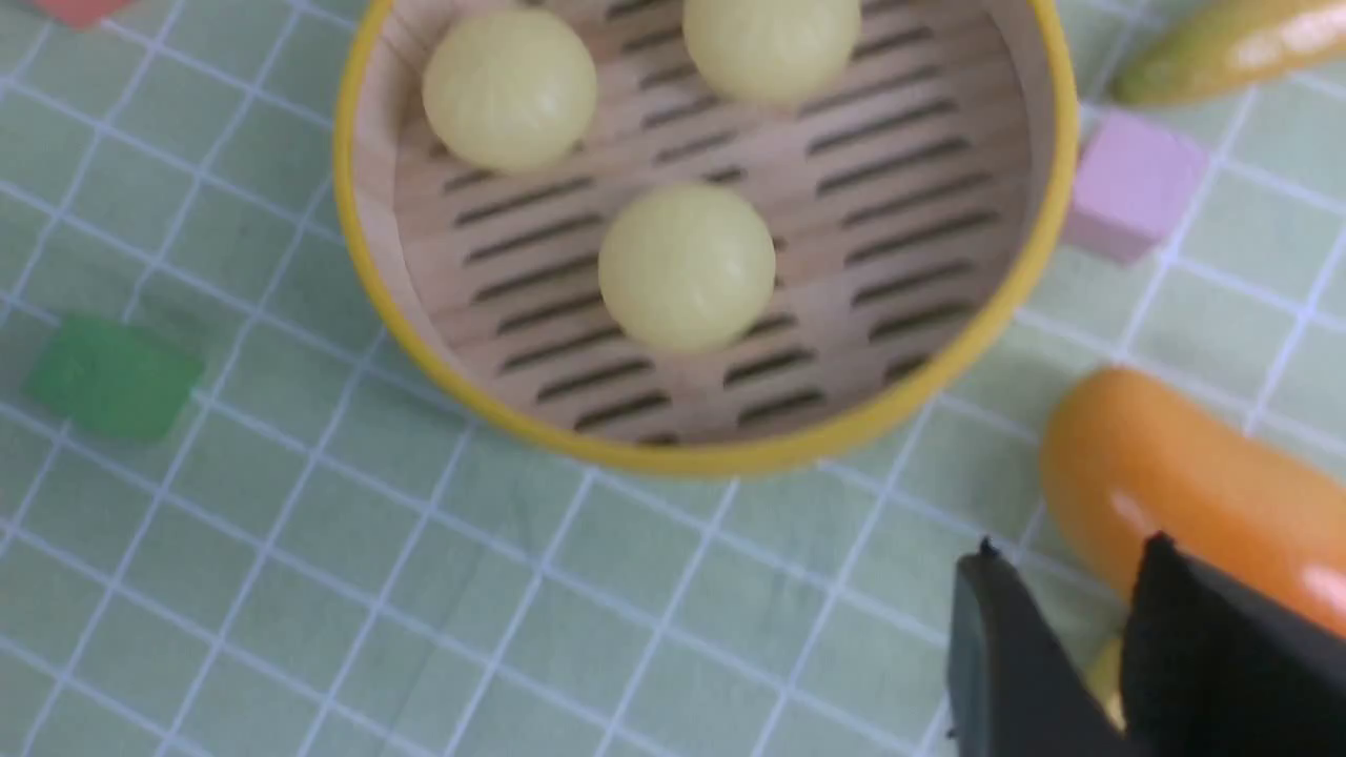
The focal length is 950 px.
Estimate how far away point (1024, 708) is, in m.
0.084
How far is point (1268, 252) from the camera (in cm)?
32.2
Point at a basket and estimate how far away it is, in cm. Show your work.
Location: (904, 180)
Opposite edges: (348, 238), (1056, 238)
Size in pixels = 1056 - 348 = 708 px
Physical size ≈ 21.3 cm
Depth = focal length * physical size / size in pixels = 950 * 21.3 / 708 = 28.6 cm
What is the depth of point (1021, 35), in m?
0.287
